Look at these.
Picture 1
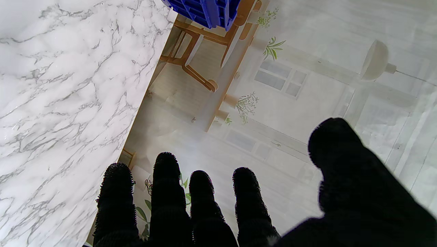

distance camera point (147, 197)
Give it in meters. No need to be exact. 0.61
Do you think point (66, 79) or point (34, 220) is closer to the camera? point (66, 79)
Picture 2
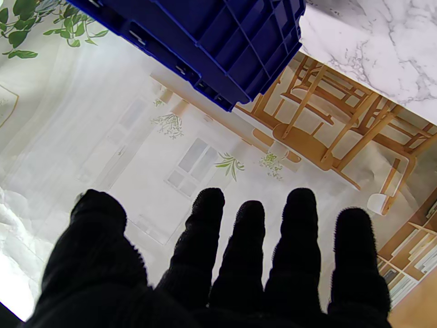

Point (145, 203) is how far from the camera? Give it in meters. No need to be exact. 0.69
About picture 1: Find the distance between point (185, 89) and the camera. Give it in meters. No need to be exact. 0.68
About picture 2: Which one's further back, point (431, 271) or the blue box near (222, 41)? point (431, 271)
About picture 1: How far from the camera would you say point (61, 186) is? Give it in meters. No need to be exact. 0.33
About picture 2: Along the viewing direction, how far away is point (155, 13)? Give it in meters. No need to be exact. 0.13
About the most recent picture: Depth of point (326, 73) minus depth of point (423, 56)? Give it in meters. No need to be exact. 0.40
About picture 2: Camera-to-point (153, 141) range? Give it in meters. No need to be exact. 0.71
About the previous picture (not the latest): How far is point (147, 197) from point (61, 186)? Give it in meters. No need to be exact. 0.31
